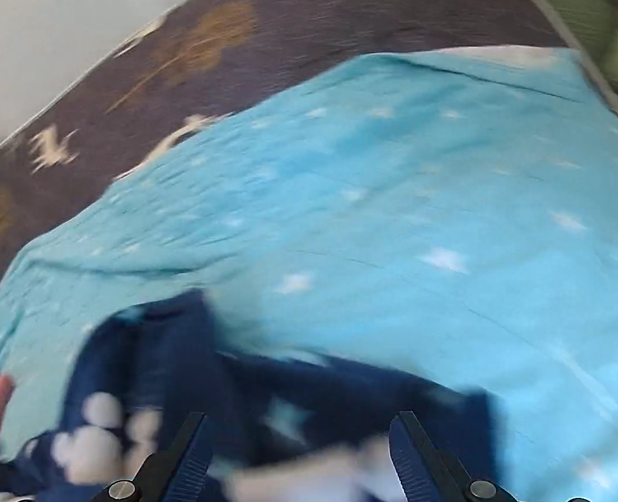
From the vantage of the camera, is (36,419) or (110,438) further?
(36,419)

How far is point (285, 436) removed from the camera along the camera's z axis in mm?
153

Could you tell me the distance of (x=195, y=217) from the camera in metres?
0.553

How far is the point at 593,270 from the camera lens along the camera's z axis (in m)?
0.211

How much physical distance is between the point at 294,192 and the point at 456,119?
27.2 cm

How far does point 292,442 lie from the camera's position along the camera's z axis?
0.149 metres

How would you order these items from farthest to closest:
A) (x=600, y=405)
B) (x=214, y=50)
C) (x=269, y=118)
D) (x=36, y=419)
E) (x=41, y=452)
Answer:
(x=214, y=50)
(x=269, y=118)
(x=36, y=419)
(x=41, y=452)
(x=600, y=405)

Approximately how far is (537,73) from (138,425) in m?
0.700

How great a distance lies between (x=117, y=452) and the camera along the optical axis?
18.9 cm

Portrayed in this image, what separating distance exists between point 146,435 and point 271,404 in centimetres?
10.8

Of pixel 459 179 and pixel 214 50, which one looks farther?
pixel 214 50

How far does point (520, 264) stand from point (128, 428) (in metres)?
0.305

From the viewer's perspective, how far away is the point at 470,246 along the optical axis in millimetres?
258

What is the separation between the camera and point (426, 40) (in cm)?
56.2

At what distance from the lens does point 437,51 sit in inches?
20.65

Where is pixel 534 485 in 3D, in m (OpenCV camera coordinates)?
(0.110, 0.104, 0.120)

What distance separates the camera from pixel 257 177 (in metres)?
0.541

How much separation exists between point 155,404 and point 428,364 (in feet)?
0.603

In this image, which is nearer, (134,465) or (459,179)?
(134,465)

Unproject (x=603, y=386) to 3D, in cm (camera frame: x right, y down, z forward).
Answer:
(17.3, 6.6, 14.8)

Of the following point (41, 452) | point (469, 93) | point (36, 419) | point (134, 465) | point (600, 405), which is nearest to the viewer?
point (600, 405)

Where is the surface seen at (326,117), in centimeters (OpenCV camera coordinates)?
(2.8, -21.4, 54.9)

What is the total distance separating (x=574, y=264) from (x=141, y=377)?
33.7 centimetres
